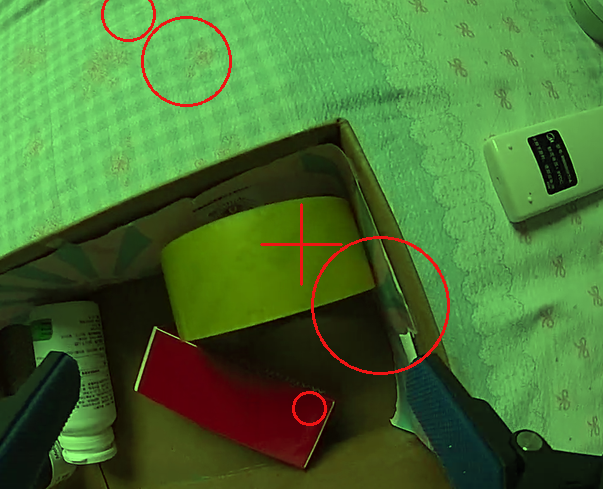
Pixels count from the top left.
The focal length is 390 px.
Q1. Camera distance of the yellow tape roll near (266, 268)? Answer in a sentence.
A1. The yellow tape roll near (266, 268) is at a depth of 5.7 inches.

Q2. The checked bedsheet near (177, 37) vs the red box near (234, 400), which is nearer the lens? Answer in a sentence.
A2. Looking at the checked bedsheet near (177, 37) and the red box near (234, 400), the camera sits closer to the red box.

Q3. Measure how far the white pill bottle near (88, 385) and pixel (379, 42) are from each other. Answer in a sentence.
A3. The estimated distance from pixel (379, 42) to the white pill bottle near (88, 385) is 11.9 inches.

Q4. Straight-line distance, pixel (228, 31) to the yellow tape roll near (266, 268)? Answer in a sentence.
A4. The segment joining pixel (228, 31) and the yellow tape roll near (266, 268) has a length of 8.4 inches.

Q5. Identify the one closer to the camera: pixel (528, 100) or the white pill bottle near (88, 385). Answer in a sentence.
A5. Depth-wise, of pixel (528, 100) and the white pill bottle near (88, 385), the nearer is the white pill bottle near (88, 385).

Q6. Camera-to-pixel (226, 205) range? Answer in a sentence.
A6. The photo places pixel (226, 205) at a depth of 6.5 inches.

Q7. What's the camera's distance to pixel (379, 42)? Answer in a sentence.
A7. The camera is separated from pixel (379, 42) by 9.8 inches.

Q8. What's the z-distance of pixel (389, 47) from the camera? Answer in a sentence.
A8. As far as I can tell, pixel (389, 47) is 9.7 inches from the camera.

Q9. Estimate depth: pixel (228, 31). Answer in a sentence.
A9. The depth of pixel (228, 31) is 10.3 inches.

